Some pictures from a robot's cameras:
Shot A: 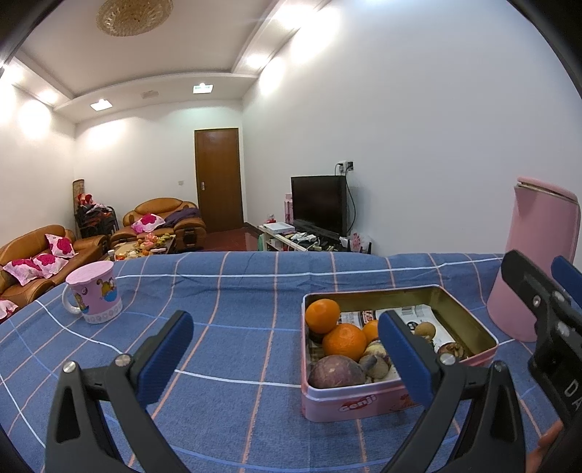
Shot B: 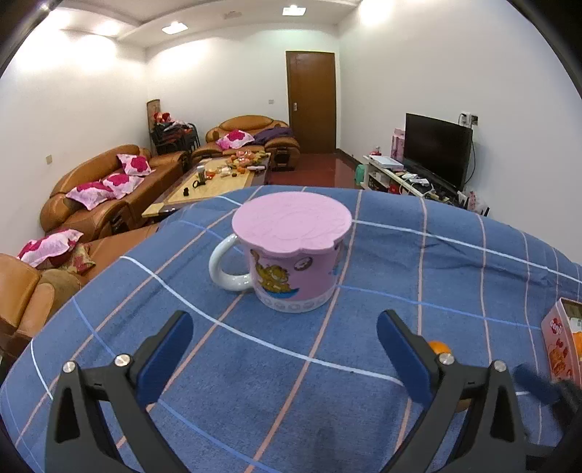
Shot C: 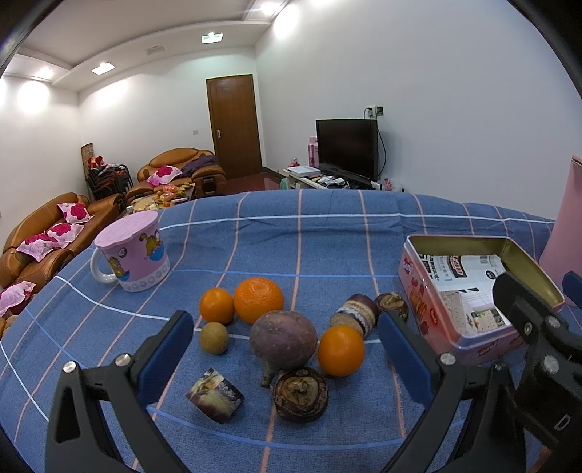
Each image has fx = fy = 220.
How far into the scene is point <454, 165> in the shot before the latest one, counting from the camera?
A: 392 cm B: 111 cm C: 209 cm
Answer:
B
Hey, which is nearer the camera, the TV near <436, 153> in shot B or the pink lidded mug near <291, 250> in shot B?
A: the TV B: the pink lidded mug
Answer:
B
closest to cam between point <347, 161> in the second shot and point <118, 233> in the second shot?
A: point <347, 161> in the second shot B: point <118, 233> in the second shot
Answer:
B
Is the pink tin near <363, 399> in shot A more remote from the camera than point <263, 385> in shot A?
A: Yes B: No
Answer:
B
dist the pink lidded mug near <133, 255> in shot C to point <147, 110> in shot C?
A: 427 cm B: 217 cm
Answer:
A
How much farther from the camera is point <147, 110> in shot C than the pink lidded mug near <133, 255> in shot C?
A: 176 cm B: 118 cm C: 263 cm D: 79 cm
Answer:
C
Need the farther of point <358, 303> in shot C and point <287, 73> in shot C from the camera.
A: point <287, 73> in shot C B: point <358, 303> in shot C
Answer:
A
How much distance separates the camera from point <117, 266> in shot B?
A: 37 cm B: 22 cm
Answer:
B
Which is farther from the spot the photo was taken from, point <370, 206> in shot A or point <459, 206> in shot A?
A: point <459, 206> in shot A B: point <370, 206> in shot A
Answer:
B
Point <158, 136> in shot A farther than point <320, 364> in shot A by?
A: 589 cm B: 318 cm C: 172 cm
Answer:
B
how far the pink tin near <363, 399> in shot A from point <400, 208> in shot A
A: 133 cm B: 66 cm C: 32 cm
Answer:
A
